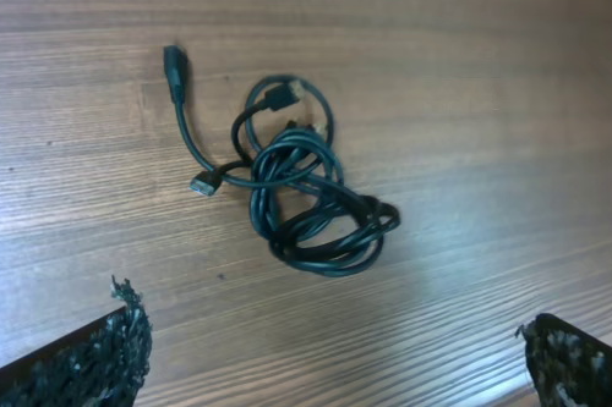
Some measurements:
**Turning the photo 90 degrees so its left edge becomes the bottom, would the dark plug at column 174, row 67 be above or below the gripper?**
below

**Which way should the gripper drift, right or left, to bump into the dark plug at column 174, row 67?**
left

